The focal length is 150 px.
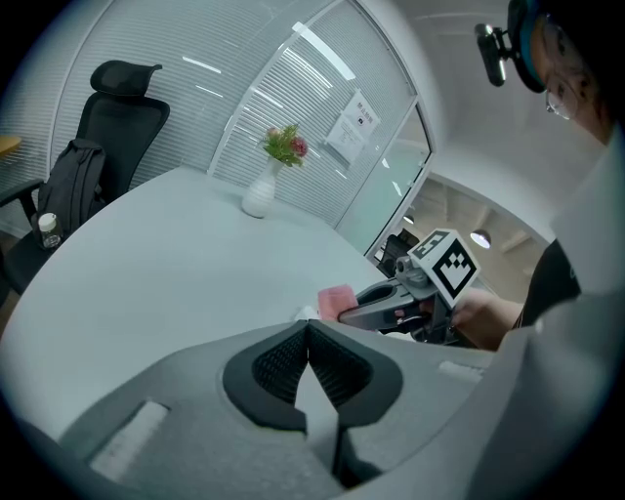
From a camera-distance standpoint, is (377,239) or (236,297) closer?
(236,297)

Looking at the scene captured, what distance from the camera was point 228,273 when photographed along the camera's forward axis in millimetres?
218

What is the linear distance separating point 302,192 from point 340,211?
1.522ft

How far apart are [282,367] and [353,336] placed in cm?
4.5

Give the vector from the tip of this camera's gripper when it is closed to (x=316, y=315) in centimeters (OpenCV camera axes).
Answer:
(0.0, 4.9, 9.7)

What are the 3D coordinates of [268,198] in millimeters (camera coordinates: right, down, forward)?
(-145, -164, 467)

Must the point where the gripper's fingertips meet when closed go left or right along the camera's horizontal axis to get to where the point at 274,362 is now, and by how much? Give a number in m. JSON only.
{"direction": "left", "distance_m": 0.027}

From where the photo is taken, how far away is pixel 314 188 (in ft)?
3.52

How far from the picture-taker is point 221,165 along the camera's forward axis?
2.221ft

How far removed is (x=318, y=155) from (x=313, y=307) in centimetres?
101.2

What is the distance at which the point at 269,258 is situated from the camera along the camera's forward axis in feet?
1.06

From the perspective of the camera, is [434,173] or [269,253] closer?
[269,253]

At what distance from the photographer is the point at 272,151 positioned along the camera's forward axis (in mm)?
392

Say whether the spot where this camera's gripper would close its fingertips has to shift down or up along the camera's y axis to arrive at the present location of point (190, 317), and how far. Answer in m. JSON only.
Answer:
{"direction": "down", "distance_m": 0.026}

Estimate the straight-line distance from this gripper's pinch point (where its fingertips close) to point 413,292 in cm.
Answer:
12.4

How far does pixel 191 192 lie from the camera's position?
385 millimetres

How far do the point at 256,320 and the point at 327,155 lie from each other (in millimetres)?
1111

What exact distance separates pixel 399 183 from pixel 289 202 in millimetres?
1588

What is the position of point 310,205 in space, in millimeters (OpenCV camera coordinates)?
(-12, -333, 1135)

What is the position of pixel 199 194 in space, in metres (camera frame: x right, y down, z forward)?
(-0.373, -0.177, 0.406)

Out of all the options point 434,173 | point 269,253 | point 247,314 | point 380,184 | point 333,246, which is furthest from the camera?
point 434,173

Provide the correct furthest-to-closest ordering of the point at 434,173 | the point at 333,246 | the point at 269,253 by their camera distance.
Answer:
the point at 434,173 > the point at 333,246 > the point at 269,253

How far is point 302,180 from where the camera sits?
0.98 m

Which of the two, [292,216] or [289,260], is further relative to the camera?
[292,216]

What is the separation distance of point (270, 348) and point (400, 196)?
234.3 centimetres

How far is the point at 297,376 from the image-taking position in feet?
0.27

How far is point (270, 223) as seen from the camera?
520 mm
